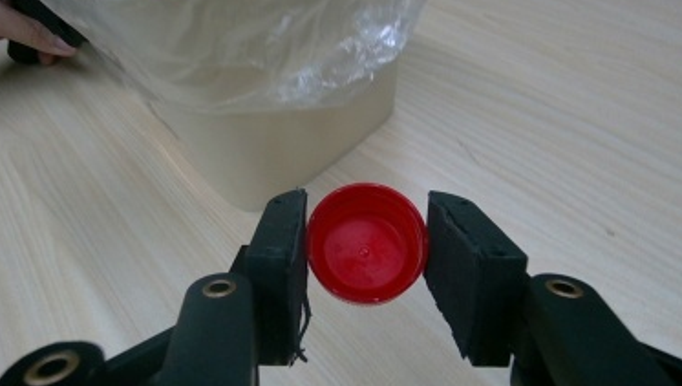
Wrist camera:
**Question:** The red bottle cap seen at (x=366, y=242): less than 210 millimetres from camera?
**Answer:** Yes.

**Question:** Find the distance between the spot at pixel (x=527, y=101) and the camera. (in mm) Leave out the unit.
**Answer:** 279

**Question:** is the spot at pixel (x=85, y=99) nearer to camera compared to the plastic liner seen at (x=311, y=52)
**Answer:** No.

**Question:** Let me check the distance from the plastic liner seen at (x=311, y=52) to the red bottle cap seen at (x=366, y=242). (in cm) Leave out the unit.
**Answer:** 11

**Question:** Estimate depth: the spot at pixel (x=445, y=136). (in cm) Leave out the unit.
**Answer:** 27

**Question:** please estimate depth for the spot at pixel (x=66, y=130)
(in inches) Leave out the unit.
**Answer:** 12

